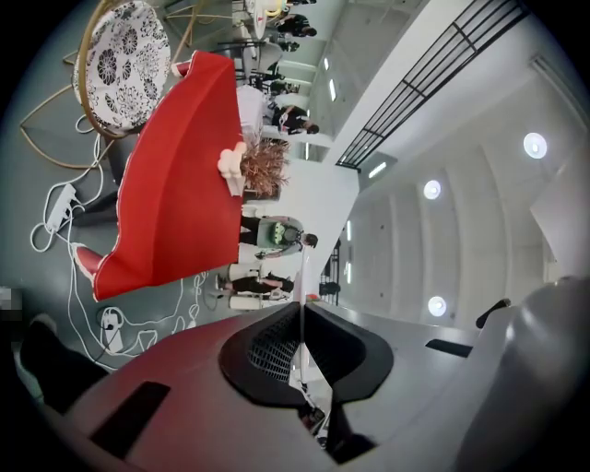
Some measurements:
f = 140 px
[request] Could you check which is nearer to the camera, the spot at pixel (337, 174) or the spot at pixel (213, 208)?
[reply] It's the spot at pixel (213, 208).
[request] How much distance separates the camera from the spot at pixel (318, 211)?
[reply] Somewhere near 3.82 metres.
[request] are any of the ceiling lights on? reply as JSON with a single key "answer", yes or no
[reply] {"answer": "yes"}
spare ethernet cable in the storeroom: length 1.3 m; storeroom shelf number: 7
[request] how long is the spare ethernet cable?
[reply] The spare ethernet cable is 1.3 m long.
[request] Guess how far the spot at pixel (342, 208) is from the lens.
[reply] Approximately 4.06 metres.
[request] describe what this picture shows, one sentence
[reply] A sideways fisheye view from a gripper in a large white hall, with a red-covered table, a patterned round seat, white cables on the floor and several people in the background.
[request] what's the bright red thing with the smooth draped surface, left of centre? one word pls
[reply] Tablecloth
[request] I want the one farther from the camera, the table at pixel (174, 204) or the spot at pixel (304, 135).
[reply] The spot at pixel (304, 135) is farther.
